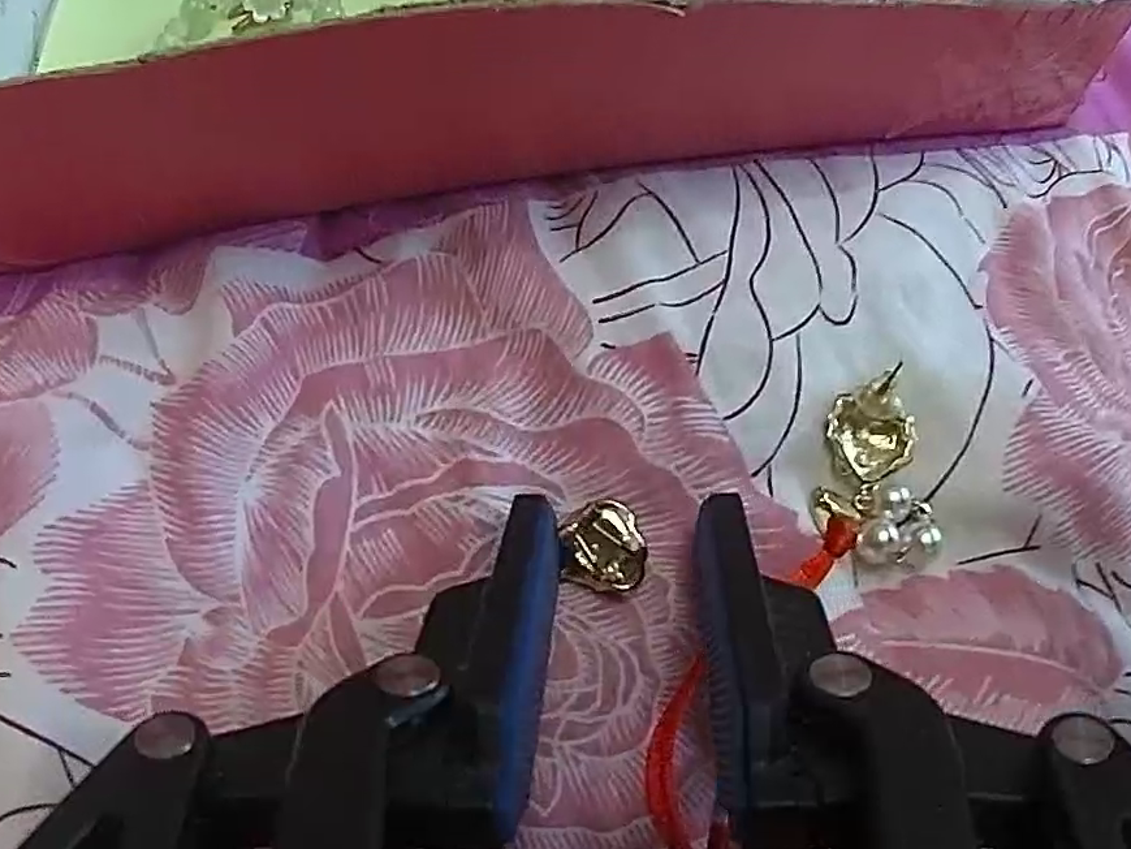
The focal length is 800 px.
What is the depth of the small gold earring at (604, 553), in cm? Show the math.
Actual span ≈ 1.5 cm
Edges: (600, 500), (608, 594)
Span in pixels = √((608 − 600)² + (594 − 500)²) = 94 px
Distance from the camera = focal length × actual span / span in pixels = 800 × 1.5 / 94 = 12.8 cm
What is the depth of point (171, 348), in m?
0.118
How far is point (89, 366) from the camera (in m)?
0.112
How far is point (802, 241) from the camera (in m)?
0.152
